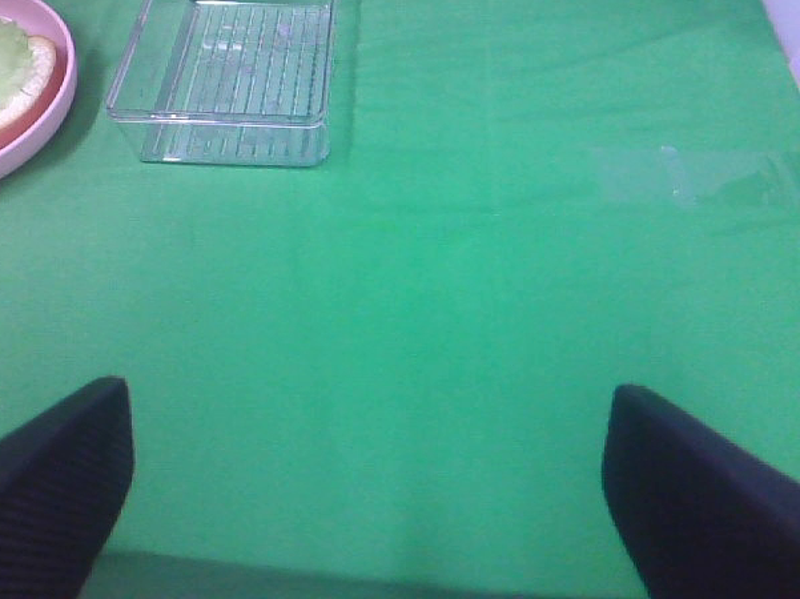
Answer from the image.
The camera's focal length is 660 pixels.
The bread at pixel (20, 112): left or right of the hand? I'd say left.
How far does the hand have to reach forward to get level with the bread at pixel (20, 112)? Answer in cm. Round it. 33 centimeters.
